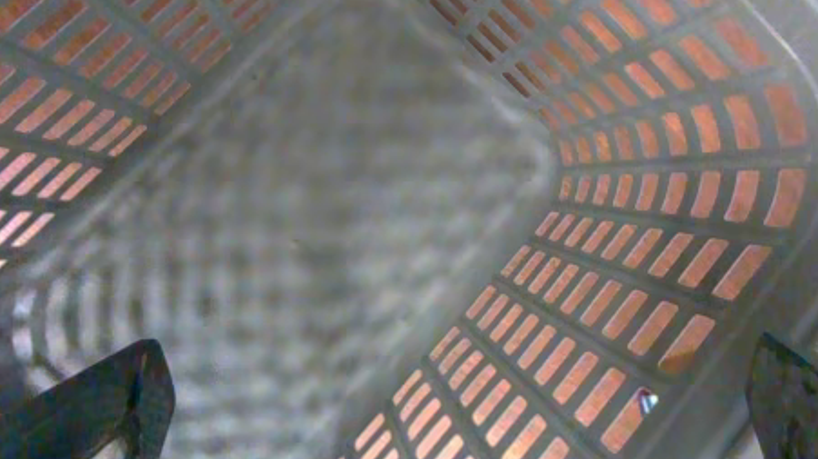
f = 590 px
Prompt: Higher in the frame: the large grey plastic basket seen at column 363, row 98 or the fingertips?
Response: The large grey plastic basket seen at column 363, row 98.

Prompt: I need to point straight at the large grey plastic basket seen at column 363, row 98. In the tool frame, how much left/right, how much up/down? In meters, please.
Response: Left: 0.070 m / down: 0.069 m.

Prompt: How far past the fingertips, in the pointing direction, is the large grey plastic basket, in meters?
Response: Roughly 0.314 m.

